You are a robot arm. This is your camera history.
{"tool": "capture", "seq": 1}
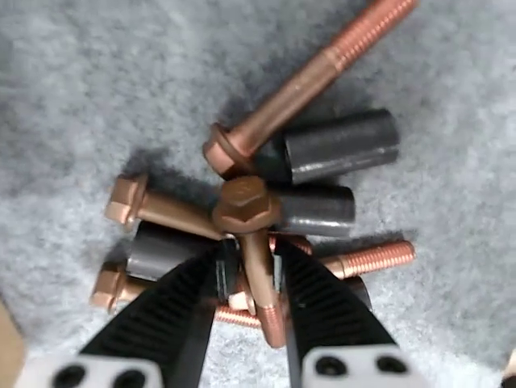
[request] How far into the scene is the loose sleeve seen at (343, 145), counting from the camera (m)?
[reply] 0.117 meters
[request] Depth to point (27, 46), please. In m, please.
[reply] 0.111 meters
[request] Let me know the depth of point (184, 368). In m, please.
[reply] 0.084 meters
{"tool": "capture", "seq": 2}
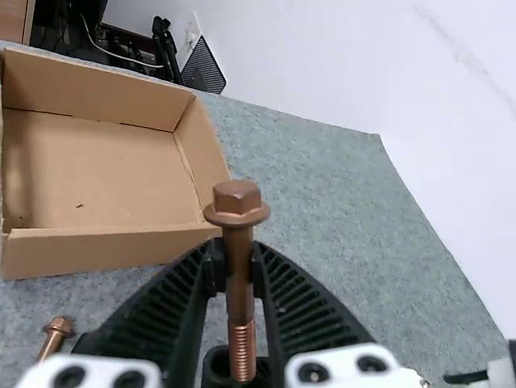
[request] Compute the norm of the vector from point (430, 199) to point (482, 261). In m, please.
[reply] 0.134 meters
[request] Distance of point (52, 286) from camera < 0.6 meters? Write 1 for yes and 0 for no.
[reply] 1
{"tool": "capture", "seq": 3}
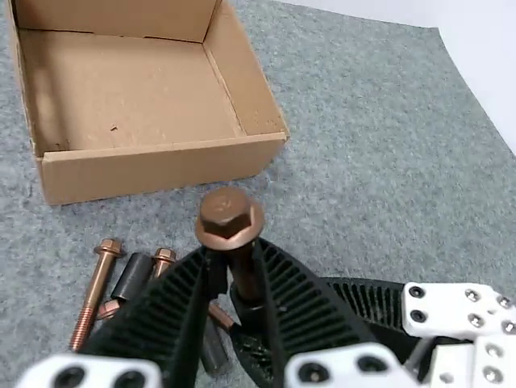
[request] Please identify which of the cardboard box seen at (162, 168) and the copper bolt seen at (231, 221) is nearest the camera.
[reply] The copper bolt
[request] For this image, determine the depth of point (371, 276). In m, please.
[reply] 0.350 meters
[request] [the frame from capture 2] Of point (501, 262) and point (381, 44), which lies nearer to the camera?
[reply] Point (501, 262)
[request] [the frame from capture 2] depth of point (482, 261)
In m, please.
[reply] 0.613 meters
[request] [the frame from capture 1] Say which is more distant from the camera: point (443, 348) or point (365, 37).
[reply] Point (443, 348)
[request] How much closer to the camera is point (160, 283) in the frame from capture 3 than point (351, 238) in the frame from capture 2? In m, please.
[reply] 0.421 meters
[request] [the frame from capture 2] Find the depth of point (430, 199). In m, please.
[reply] 0.682 meters
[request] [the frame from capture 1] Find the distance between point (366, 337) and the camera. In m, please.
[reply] 0.084 meters
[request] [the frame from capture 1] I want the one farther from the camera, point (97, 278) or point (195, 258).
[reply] Point (97, 278)
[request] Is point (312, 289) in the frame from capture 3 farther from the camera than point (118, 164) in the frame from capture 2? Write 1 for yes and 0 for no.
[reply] 0
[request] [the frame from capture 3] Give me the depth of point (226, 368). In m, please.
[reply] 0.259 meters
